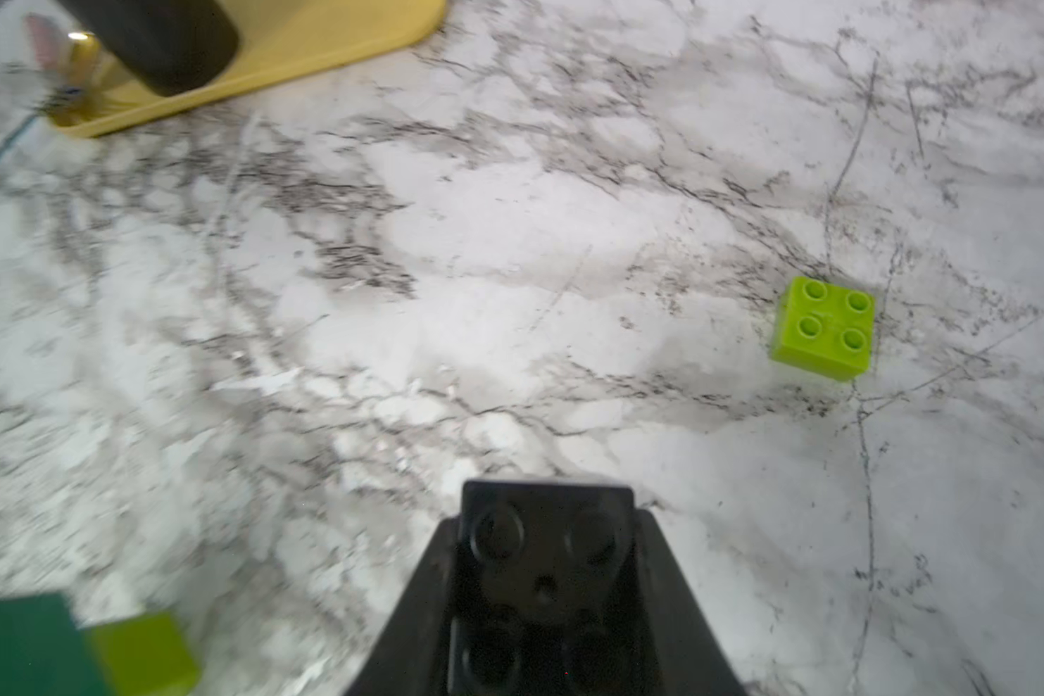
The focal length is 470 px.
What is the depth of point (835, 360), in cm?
19.0
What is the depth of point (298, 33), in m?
0.359
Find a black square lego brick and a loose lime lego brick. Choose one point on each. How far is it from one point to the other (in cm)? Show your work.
Black square lego brick: at (545, 573), depth ~ 8.2 cm
Loose lime lego brick: at (824, 328), depth ~ 19.5 cm
Gap across the image ~ 12.1 cm
Depth gap = 19.5 - 8.2 = 11.3 cm
Total distance = sqrt(gap across the image**2 + depth gap**2) = sqrt(12.1**2 + 11.3**2) = 16.6 cm
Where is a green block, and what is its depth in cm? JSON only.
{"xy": [23, 657], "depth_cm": 15.1}
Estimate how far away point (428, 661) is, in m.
0.065
